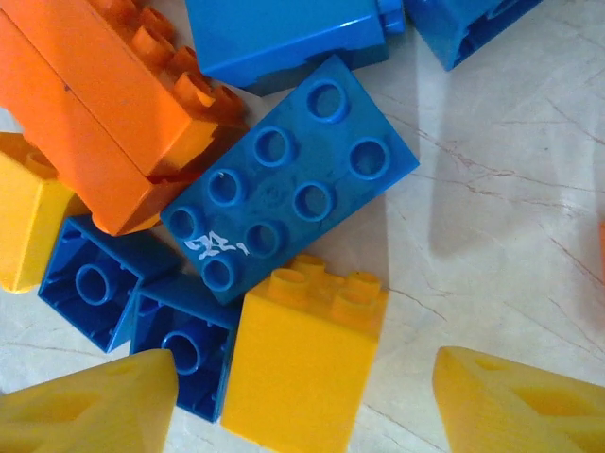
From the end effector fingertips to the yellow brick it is 0.8 cm.
